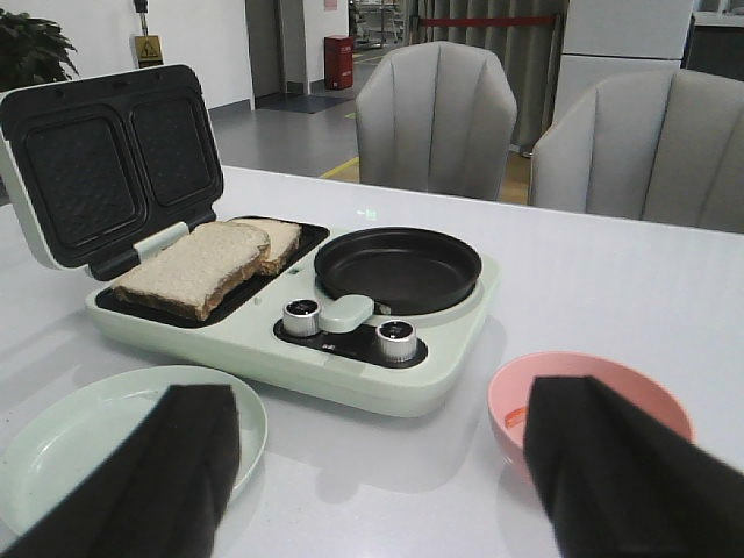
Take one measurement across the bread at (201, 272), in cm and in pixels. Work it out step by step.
Physical span ≈ 13.4 cm
Opposite edges: (149, 306), (264, 232)
Span in the image = √((264 − 149)² + (306 − 232)²) = 137 px
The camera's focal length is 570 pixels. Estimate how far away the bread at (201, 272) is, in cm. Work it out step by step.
Depth = focal length × physical span ÷ span in the image = 570 × 13.4 ÷ 137 = 55.8 cm
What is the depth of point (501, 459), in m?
0.431
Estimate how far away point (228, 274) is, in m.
0.527
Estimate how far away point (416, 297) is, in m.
0.539
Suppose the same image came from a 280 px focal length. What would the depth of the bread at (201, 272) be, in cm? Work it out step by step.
Depth = focal length × physical span ÷ span in the image = 280 × 13.4 ÷ 137 = 27.4 cm
